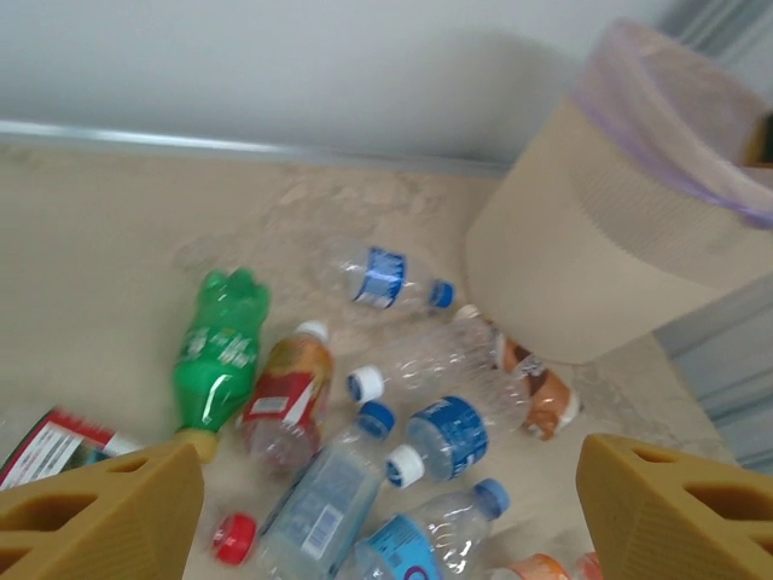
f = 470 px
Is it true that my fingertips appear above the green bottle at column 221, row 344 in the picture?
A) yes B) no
B
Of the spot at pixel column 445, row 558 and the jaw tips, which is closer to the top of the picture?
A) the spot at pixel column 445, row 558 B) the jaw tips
B
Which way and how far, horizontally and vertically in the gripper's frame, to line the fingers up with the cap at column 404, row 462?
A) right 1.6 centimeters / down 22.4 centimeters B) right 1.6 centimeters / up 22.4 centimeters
A
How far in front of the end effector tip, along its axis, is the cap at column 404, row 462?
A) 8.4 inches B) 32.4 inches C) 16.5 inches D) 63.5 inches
A
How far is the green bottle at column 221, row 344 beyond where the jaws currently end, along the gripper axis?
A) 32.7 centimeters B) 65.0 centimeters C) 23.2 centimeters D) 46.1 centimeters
C
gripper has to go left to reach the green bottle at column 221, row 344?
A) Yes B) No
A
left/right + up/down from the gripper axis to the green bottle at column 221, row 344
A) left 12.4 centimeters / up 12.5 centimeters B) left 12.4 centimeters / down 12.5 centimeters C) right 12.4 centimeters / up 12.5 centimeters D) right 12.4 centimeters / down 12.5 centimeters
B
